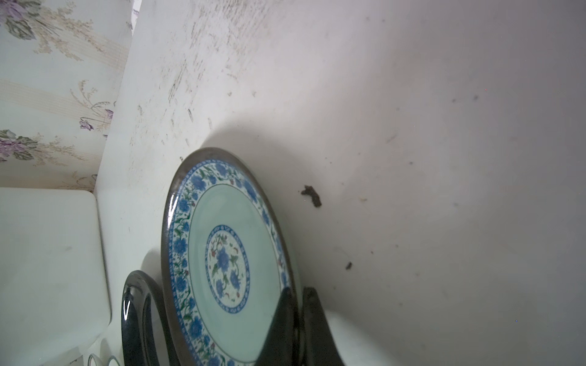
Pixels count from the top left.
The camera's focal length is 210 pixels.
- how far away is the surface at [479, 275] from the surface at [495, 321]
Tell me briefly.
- ~1.2 cm
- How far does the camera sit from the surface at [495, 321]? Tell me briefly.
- The depth is 6.1 cm.
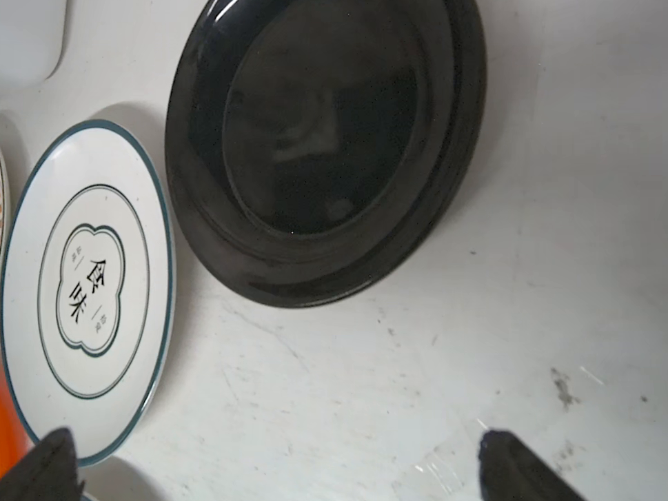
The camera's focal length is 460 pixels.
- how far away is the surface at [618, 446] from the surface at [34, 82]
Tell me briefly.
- ~38.3 cm
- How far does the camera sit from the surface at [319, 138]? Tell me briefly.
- The depth is 19.1 cm.
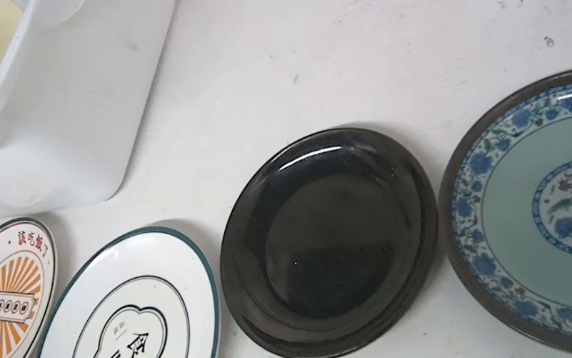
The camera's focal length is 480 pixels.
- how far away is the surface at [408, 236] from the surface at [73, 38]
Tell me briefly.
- ~30.6 cm
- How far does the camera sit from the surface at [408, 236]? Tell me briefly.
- The depth is 28.2 cm.
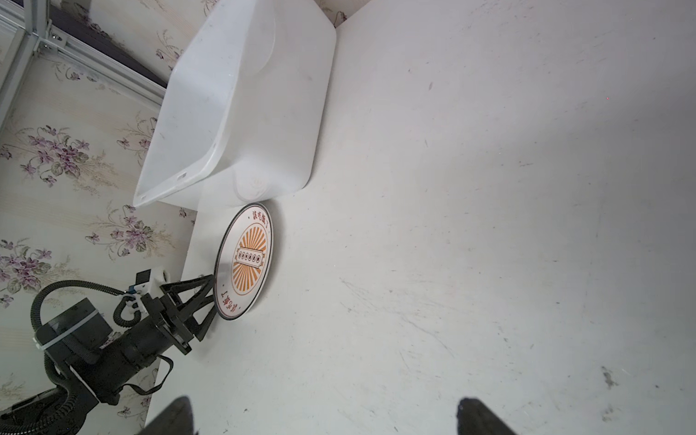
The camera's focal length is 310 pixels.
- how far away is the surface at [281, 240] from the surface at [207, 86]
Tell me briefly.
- ~45.4 cm
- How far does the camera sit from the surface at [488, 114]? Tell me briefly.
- The depth is 28.7 cm.
